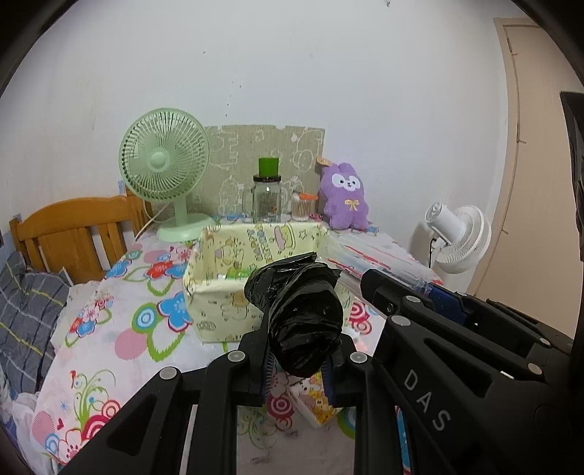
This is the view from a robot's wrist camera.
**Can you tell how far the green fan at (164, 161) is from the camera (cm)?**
I'd say 36.9 centimetres.

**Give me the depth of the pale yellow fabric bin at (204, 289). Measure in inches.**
Maybe 8.1 inches.

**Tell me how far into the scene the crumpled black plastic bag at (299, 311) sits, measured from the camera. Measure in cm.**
Its depth is about 8.1 centimetres.

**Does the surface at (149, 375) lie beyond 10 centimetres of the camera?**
yes

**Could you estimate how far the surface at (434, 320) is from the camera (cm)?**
6.7 centimetres or so.

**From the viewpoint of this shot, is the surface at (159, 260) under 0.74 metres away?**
yes

